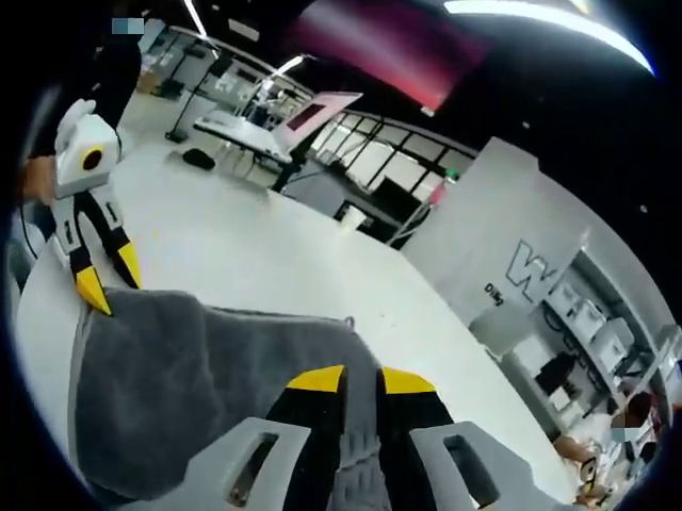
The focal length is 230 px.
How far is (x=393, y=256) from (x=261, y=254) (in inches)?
28.58

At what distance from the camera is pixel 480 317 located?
1.641 metres

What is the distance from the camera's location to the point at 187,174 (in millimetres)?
374

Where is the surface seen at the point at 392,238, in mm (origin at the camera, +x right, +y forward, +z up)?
(483, 2827, 346)

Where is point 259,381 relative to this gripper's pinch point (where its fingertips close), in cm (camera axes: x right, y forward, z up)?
(-9.4, 3.8, -4.6)

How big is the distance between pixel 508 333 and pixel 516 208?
5.222 ft

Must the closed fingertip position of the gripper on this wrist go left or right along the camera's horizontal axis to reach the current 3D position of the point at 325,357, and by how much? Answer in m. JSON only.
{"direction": "left", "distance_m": 0.043}

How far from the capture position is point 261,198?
542mm

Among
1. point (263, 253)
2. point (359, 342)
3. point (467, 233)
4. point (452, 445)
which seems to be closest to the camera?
point (452, 445)

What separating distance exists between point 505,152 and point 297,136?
9.438 ft

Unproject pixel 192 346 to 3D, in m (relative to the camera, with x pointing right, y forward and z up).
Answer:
(-0.127, 0.134, -0.063)

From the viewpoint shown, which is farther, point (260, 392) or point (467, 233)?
point (467, 233)

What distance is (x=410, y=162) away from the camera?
382.5cm

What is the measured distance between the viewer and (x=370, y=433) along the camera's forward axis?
18.2cm

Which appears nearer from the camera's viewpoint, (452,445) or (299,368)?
(452,445)

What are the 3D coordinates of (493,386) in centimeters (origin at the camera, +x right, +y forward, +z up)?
(43.9, 53.8, -38.2)

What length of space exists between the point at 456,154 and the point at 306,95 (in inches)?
144.58

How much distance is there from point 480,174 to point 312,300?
2.848 meters

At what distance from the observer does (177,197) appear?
298 mm

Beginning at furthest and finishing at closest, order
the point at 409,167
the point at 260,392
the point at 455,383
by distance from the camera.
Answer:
1. the point at 409,167
2. the point at 455,383
3. the point at 260,392

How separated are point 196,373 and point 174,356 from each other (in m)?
0.022

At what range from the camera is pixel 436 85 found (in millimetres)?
397

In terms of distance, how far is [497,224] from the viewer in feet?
7.316

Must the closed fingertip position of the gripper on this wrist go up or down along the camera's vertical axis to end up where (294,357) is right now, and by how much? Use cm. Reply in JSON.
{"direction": "down", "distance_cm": 3.5}

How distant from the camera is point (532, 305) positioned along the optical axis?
55.98 inches

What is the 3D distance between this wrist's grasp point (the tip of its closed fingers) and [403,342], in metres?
0.329

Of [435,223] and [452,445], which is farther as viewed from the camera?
[435,223]
